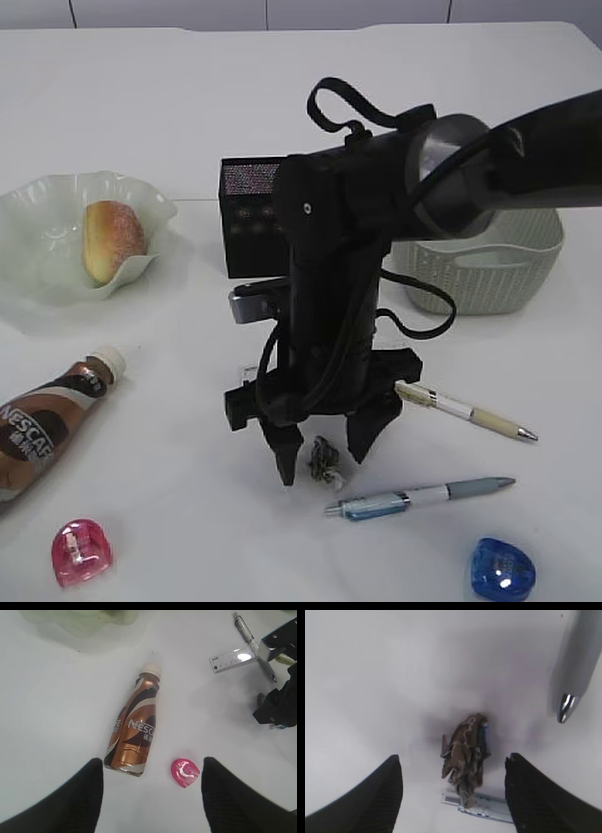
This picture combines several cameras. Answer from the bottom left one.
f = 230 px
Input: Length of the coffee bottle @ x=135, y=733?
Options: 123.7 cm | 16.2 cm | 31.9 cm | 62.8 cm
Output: 16.2 cm
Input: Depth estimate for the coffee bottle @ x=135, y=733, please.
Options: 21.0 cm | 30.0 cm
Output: 30.0 cm
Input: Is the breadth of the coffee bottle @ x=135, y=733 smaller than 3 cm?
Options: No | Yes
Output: No
